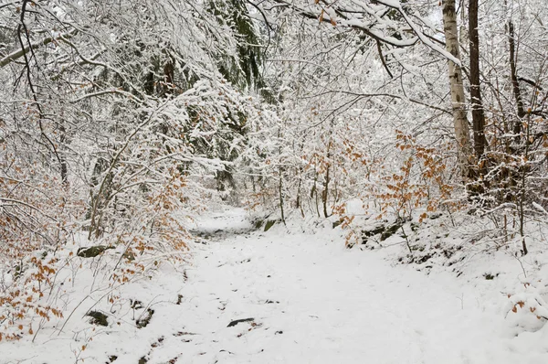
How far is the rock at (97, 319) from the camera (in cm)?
386.3
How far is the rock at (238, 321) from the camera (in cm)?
425.0
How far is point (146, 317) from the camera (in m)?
4.262
